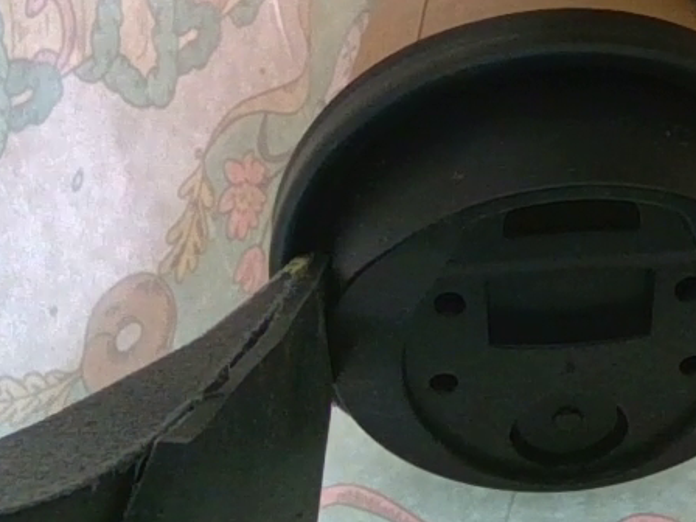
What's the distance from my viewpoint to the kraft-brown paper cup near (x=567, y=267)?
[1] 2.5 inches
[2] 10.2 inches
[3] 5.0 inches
[3] 5.0 inches
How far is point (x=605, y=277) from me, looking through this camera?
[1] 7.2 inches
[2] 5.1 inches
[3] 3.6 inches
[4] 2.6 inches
[2] 5.1 inches
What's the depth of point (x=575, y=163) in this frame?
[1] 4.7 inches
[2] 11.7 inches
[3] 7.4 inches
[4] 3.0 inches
[1] 4.7 inches
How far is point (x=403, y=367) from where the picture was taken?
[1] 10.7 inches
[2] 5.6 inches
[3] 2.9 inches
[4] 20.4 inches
[2] 5.6 inches
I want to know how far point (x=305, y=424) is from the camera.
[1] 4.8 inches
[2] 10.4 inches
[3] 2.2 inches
[1] 4.8 inches
